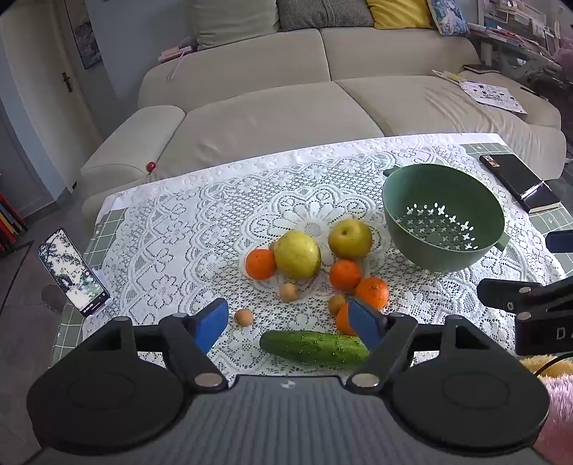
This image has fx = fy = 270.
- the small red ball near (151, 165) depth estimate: 0.777 meters
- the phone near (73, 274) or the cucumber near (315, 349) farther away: the phone
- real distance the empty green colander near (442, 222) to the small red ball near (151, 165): 0.835 meters
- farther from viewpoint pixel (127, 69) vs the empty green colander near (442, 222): pixel (127, 69)
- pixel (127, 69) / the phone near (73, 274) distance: 1.426 meters
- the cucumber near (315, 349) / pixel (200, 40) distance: 1.452 meters
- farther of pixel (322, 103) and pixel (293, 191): pixel (322, 103)
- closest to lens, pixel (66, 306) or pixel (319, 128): pixel (66, 306)
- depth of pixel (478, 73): 0.957 meters
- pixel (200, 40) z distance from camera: 1.034 meters
